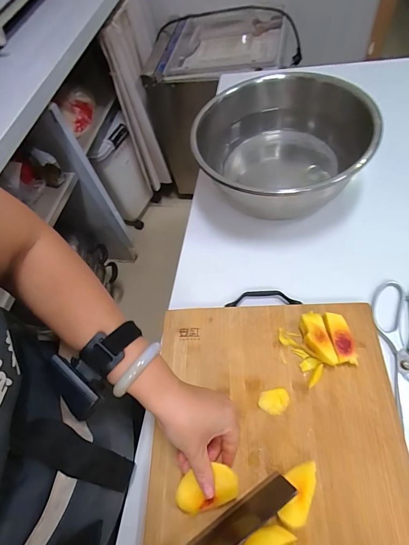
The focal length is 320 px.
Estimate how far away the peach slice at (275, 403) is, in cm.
39.9
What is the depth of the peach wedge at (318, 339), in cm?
41.9
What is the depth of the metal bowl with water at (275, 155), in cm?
55.7
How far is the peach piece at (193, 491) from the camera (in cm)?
34.9
